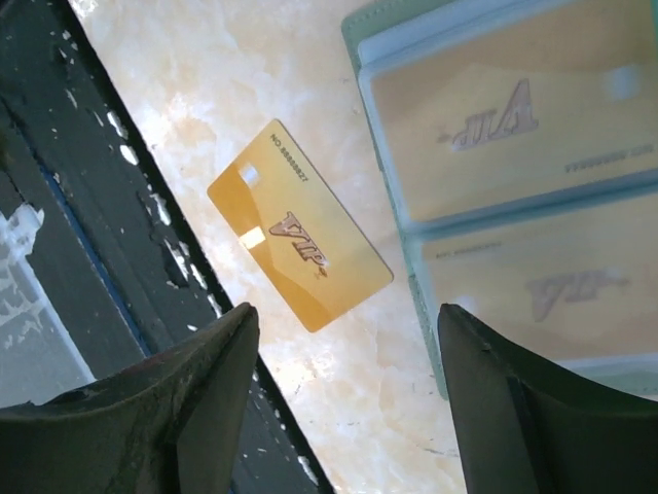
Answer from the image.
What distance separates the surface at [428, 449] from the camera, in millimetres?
The camera is 204 millimetres from the surface at [428, 449].

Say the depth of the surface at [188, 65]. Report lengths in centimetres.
That's 20.4 centimetres.

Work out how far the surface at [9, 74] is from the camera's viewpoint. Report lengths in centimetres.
It's about 24.9 centimetres away.

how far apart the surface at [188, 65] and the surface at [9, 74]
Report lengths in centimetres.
That's roughly 11.7 centimetres.

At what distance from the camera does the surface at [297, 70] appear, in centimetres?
Around 18.2 centimetres.

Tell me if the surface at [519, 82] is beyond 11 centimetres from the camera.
Yes

